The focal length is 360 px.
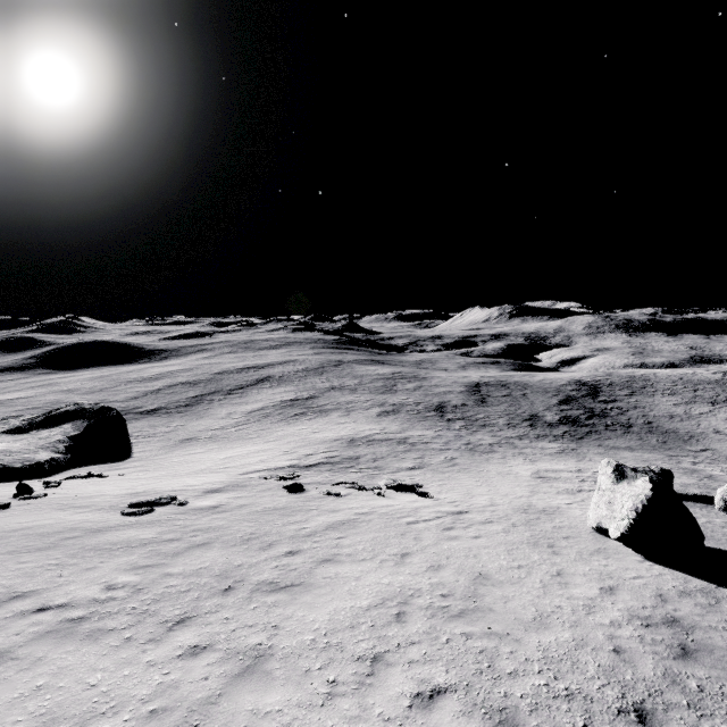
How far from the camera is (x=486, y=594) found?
8.59 metres

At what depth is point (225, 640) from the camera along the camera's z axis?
22.7 ft

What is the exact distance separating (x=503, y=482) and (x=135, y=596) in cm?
1897

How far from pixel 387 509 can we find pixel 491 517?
4046 millimetres

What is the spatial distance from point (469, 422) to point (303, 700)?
134 feet

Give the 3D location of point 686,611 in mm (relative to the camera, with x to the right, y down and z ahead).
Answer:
(7203, 5532, 8102)

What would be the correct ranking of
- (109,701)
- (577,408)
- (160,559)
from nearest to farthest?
1. (109,701)
2. (160,559)
3. (577,408)

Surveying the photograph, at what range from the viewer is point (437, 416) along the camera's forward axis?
46.0 meters

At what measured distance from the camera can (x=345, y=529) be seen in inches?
495

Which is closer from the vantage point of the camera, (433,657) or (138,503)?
(433,657)

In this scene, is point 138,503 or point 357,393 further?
point 357,393

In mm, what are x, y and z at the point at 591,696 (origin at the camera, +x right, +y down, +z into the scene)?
(3649, 5342, 5824)

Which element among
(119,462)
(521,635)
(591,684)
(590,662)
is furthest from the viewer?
(119,462)

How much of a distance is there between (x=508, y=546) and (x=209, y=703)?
8.85m

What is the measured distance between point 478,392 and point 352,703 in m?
56.8

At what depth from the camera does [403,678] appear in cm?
611

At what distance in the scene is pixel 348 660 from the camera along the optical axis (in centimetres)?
648

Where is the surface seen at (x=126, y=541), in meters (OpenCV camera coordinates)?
(-7.49, 5.62, 11.49)

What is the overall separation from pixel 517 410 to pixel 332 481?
118 ft

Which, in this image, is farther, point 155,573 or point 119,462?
point 119,462

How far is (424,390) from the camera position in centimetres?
6119

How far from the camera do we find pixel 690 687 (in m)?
6.09

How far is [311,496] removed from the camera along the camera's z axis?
1733 centimetres
